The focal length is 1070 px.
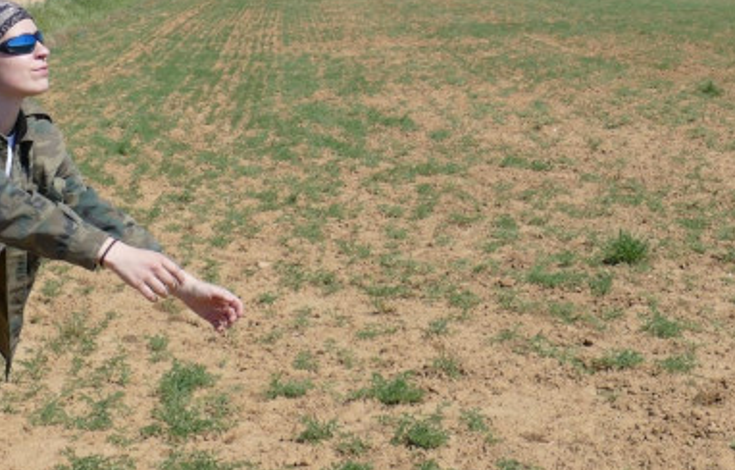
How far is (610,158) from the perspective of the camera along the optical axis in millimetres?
10961

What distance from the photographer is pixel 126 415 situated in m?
5.45

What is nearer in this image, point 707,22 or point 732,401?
point 732,401

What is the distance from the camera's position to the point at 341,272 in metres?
7.64

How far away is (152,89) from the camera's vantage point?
621 inches

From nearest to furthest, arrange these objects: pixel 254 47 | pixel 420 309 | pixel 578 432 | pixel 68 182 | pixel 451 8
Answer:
pixel 68 182 < pixel 578 432 < pixel 420 309 < pixel 254 47 < pixel 451 8

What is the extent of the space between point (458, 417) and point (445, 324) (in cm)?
129

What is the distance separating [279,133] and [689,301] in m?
6.52

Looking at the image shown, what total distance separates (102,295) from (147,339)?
941 millimetres

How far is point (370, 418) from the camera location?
5.38 m

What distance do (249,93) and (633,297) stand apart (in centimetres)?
935

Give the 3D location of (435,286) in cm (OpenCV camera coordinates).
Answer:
(46, 34, 733)

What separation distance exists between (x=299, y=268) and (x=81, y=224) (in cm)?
494

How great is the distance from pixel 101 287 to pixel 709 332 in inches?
157

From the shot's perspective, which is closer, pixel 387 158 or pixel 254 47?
pixel 387 158

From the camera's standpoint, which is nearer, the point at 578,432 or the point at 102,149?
the point at 578,432

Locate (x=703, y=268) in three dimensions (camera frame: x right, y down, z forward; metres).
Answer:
(2.37, 0.23, 7.60)

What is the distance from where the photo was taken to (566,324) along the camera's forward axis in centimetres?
661

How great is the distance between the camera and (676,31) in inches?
860

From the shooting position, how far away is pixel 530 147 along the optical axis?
38.0ft

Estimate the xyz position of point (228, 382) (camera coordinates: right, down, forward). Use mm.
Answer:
(-754, 789, 5882)

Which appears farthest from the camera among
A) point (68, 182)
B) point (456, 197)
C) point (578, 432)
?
point (456, 197)

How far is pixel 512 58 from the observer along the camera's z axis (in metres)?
18.5
